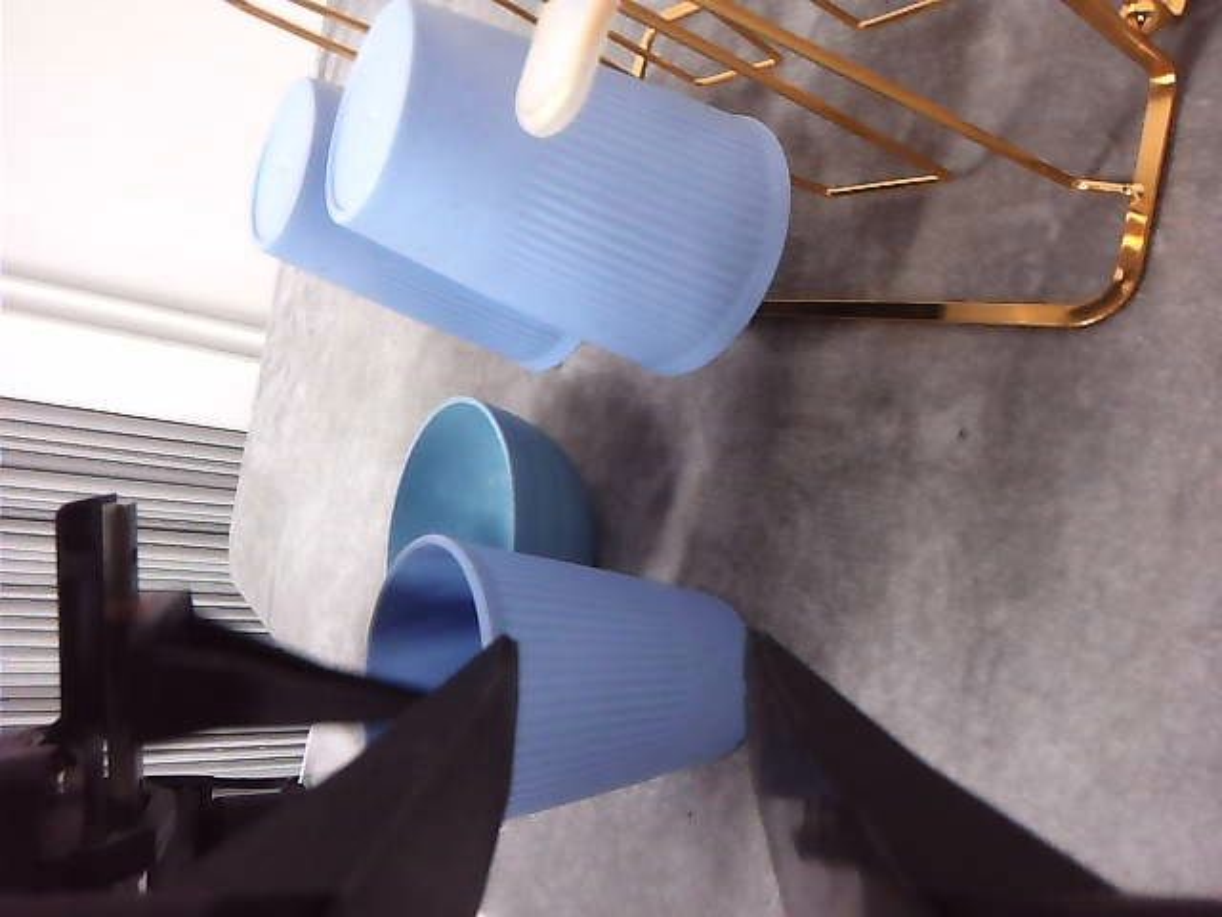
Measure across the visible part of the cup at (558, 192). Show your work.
True size ≈ 12.4 cm
Opposite edges: (338, 113), (773, 269)
Size in the image = √((773 − 338)² + (269 − 113)²) = 462 px
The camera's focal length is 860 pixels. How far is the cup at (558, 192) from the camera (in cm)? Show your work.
Depth = focal length × true size ÷ size in the image = 860 × 12.4 ÷ 462 = 23.1 cm
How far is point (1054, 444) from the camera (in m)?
0.216
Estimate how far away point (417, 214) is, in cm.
20.7
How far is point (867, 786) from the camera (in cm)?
8.1
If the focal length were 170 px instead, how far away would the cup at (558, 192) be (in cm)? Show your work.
Depth = focal length × true size ÷ size in the image = 170 × 12.4 ÷ 462 = 4.6 cm
